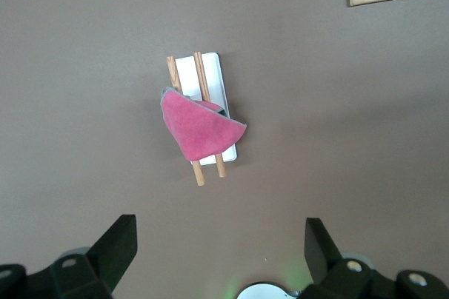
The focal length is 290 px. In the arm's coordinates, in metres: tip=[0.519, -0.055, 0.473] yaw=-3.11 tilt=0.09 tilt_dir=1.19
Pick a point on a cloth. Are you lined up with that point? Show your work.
Cloth: pixel (197, 126)
Where the gripper would land: (242, 116)
Offset right in the picture ≈ -0.075 m
Offset up in the picture ≈ 0.004 m
Picture right, in the arm's axes = (cos(yaw), sin(yaw)) = (cos(-3.11), sin(-3.11)) = (-1.000, -0.032)
Picture up, in the arm's axes = (-sin(yaw), cos(yaw)) = (0.032, -1.000)
Move = offset right × picture right + offset up × picture up = -0.075 × (-1.000, -0.032) + 0.004 × (0.032, -1.000) = (0.075, -0.002) m
Goal = tip + move = (0.519, -0.055) + (0.075, -0.002) = (0.594, -0.057) m
Length of the move = √(0.075² + (-0.002)²) = 0.075 m
Lined up (within 0.02 m)? 0.075 ≥ 0.02, so no
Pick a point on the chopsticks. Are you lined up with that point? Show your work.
Chopsticks: pixel (198, 166)
Where the gripper would land: (242, 116)
Offset right in the picture ≈ -0.079 m
Offset up in the picture ≈ -0.075 m
Picture right, in the arm's axes = (cos(yaw), sin(yaw)) = (cos(-3.11), sin(-3.11)) = (-1.000, -0.032)
Picture up, in the arm's axes = (-sin(yaw), cos(yaw)) = (0.032, -1.000)
Move = offset right × picture right + offset up × picture up = -0.079 × (-1.000, -0.032) + (-0.075) × (0.032, -1.000) = (0.077, 0.078) m
Goal = tip + move = (0.519, -0.055) + (0.077, 0.078) = (0.596, 0.023) m
Length of the move = √(0.077² + 0.078²) = 0.110 m
Lined up (within 0.02 m)? 0.110 ≥ 0.02, so no
